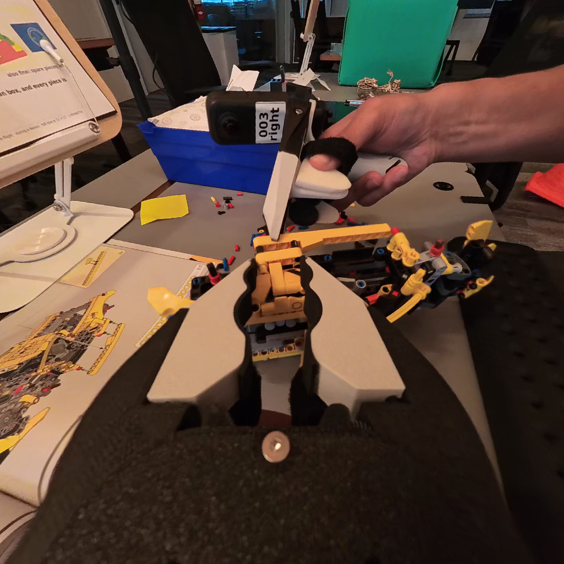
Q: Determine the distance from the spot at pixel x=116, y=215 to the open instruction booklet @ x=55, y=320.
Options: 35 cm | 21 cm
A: 21 cm
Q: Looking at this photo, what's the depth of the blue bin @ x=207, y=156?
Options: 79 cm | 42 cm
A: 42 cm
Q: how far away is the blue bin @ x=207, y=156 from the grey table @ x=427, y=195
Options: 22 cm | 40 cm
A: 40 cm
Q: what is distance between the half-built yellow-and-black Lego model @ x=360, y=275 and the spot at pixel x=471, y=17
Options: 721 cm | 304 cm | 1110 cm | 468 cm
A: 721 cm
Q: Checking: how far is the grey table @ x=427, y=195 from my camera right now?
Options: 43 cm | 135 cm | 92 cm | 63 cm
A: 43 cm
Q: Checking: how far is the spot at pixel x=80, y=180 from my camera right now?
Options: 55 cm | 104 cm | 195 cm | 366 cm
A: 195 cm
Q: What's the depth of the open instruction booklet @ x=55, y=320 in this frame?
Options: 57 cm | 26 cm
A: 26 cm
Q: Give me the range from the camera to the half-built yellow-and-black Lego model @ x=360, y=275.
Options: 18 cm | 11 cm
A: 18 cm
